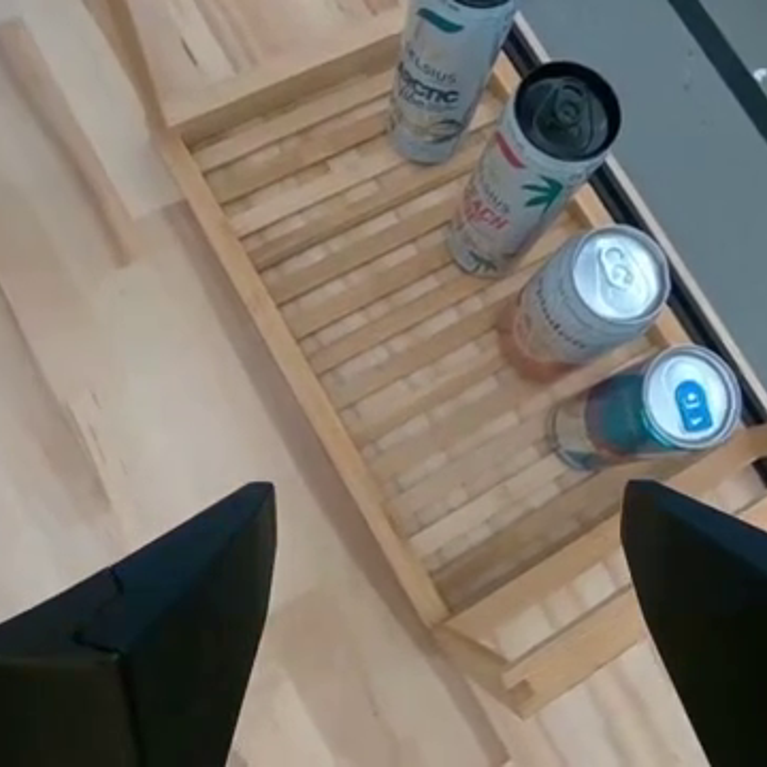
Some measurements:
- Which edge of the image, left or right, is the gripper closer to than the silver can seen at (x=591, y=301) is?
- left
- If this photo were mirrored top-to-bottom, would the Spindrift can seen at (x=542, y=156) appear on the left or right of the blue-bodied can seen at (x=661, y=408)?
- left
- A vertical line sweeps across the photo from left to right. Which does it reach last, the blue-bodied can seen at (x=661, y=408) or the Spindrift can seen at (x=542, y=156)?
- the blue-bodied can
